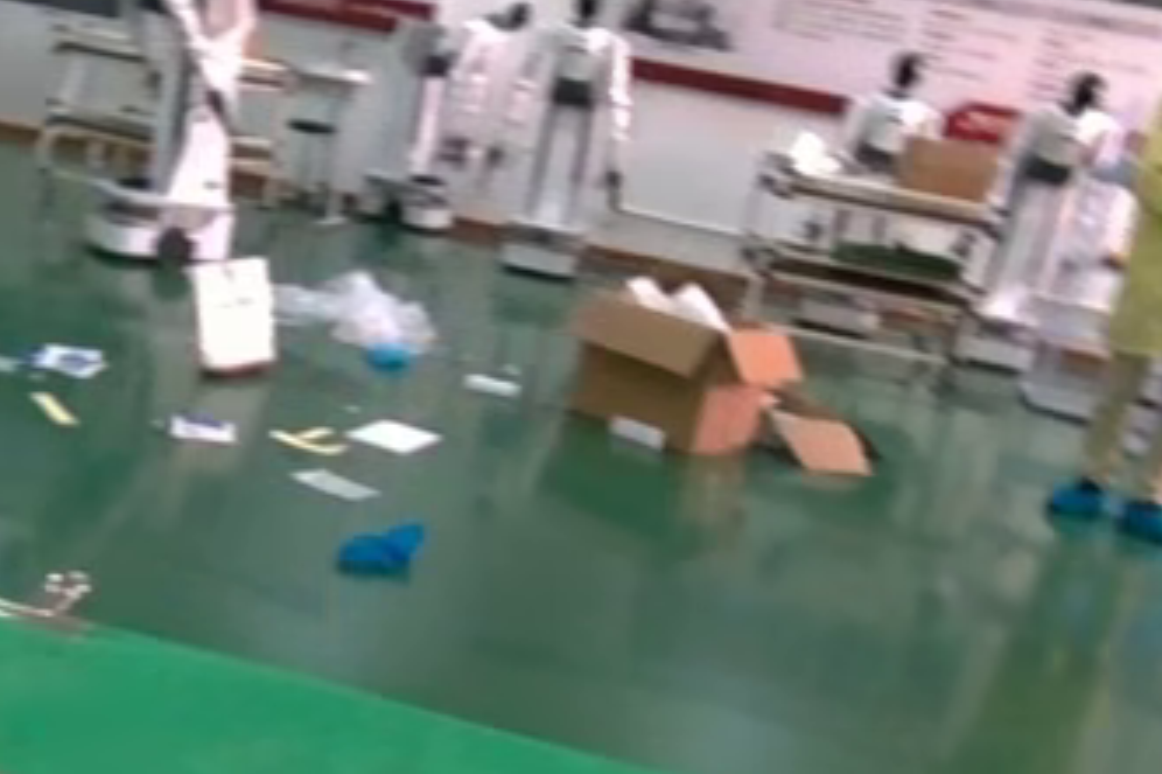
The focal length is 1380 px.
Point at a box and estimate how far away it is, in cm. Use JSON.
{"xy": [680, 379], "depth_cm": 433.8}
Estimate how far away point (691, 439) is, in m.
4.332
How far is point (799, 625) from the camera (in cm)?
323.4
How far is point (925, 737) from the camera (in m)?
2.764
